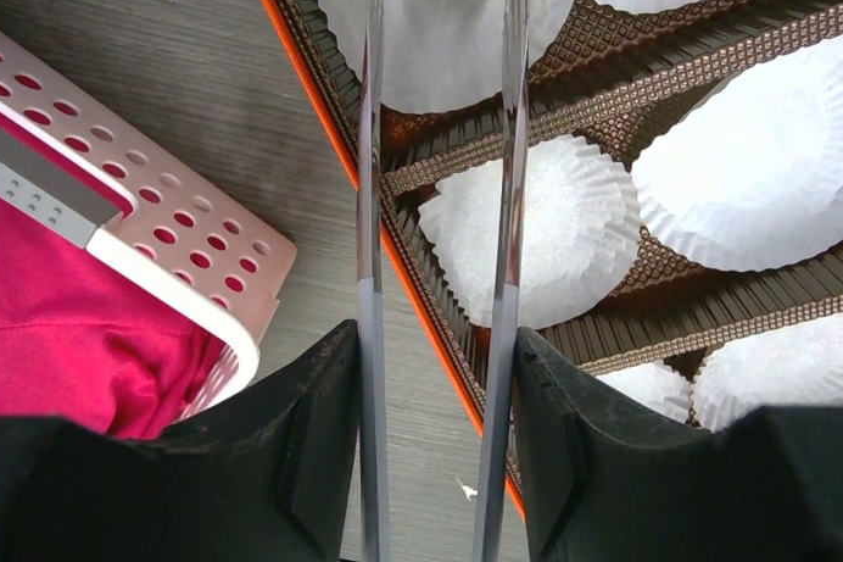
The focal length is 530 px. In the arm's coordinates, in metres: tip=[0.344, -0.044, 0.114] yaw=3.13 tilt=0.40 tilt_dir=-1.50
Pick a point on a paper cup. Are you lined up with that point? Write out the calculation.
Paper cup: at (768, 174)
Spot straight below the gripper: (443, 234)
Error right in the image ≈ 0.132 m
Error up in the image ≈ 0.023 m
Image right, in the arm's axes = (cos(yaw), sin(yaw)) = (cos(3.13), sin(3.13)) = (-1.000, 0.012)
Image up, in the arm's axes = (-sin(yaw), cos(yaw)) = (-0.012, -1.000)
Move = error right × image right + error up × image up = 0.132 × (-1.000, 0.012) + 0.023 × (-0.012, -1.000) = (-0.132, -0.021) m
Target = tip + move = (0.344, -0.044) + (-0.132, -0.021) = (0.212, -0.065) m
Distance to move = √((-0.132)² + (-0.021)²) = 0.134 m
Lined up (within 0.02 m)? 0.134 ≥ 0.02, so no
